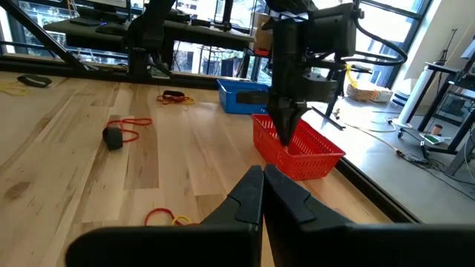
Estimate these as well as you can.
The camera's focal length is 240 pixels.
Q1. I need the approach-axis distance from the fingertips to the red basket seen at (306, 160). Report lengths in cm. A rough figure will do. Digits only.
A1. 23

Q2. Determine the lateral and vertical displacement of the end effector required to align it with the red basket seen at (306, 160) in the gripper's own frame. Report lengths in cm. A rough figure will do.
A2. right by 8 and down by 11

